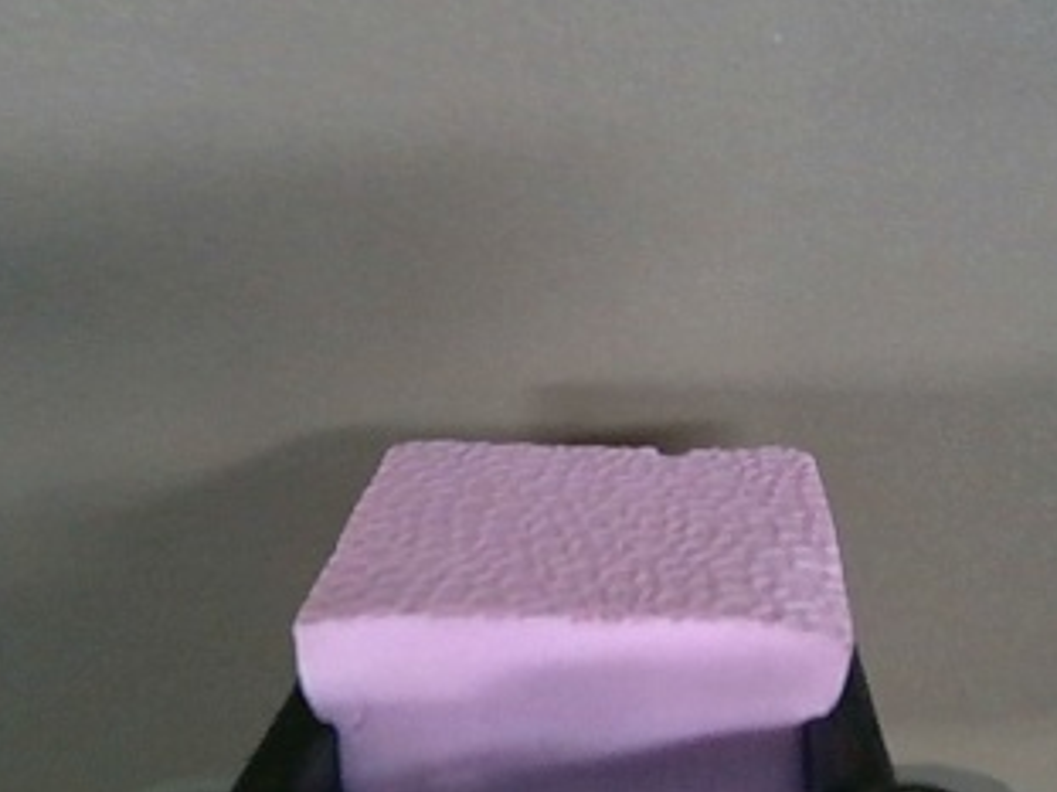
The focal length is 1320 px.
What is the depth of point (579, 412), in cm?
22.3
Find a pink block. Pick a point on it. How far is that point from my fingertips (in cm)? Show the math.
Where the fingertips would meet: pixel (588, 691), depth ≈ 16.4 cm
Pink block: pixel (572, 650), depth ≈ 13.5 cm
Ahead = object depth - fingertip depth = 13.5 - 16.4 = -2.9 cm
Right of the fingertips ≈ 0.0 cm
Down from the fingertips ≈ -1.5 cm
Distance = √(ahead² + right² + down²) = √((-2.9)² + 0.0² + (-1.5)²) = 3.3 cm
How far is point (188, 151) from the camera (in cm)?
21.4
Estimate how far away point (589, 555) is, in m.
0.150
